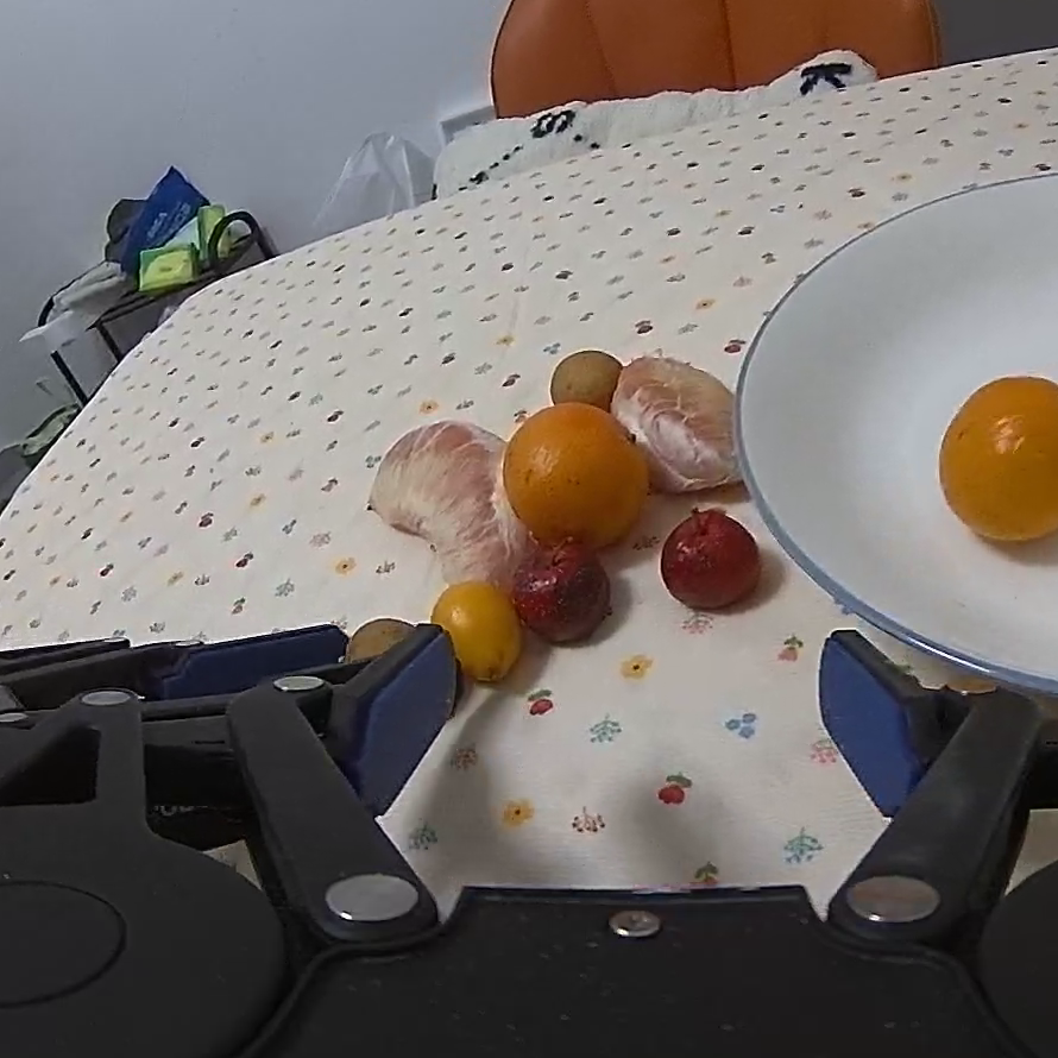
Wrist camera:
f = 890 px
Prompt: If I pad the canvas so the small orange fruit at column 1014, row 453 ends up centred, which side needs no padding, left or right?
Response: Left.

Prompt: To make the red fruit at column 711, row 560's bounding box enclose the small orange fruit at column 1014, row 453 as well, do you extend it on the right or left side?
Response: Right.

